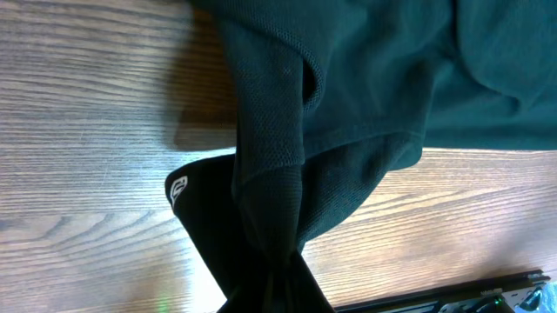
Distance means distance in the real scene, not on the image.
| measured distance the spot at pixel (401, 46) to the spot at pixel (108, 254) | 29.6 centimetres |
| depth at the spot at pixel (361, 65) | 20.1 centimetres |
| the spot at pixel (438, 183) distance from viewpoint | 31.1 centimetres |
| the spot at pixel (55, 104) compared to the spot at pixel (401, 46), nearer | The spot at pixel (55, 104) |
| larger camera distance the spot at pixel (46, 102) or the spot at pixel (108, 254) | The spot at pixel (108, 254) |
